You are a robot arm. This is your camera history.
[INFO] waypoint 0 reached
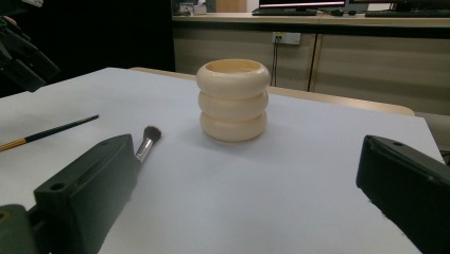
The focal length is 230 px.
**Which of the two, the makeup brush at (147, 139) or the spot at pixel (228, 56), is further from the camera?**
The spot at pixel (228, 56) is deeper.

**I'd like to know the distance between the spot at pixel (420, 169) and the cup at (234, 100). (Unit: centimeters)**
24.2cm

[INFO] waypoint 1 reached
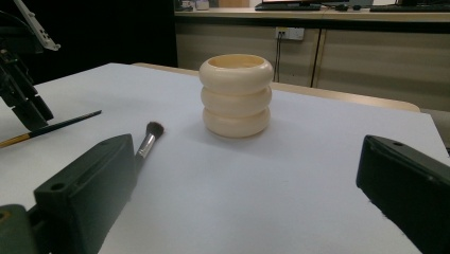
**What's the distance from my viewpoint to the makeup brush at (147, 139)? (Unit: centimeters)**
I'd estimate 31.3cm.

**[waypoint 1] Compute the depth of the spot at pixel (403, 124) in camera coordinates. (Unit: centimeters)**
I'd estimate 34.9cm.

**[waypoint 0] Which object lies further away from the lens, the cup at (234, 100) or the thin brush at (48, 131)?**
The thin brush is further.

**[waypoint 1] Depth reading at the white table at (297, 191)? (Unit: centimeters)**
23.8cm.

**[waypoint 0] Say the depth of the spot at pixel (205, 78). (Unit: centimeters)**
30.0cm, roughly.

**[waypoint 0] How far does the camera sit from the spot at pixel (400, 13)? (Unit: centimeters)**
I'd estimate 136.0cm.

